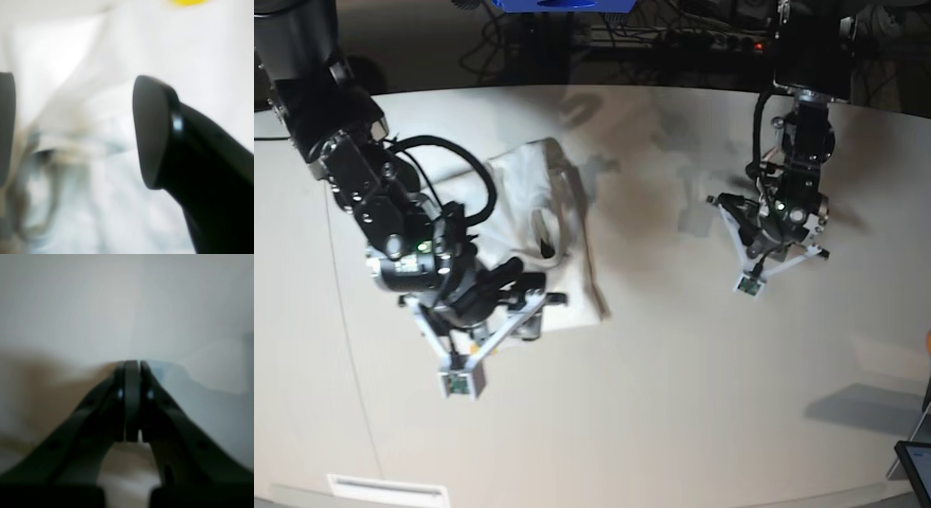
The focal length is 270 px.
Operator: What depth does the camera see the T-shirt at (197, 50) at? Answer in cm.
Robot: 27.2
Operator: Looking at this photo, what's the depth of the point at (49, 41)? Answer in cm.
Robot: 26.6
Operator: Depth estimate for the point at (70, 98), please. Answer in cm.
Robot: 26.8
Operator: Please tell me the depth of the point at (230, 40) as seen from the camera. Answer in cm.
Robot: 27.2
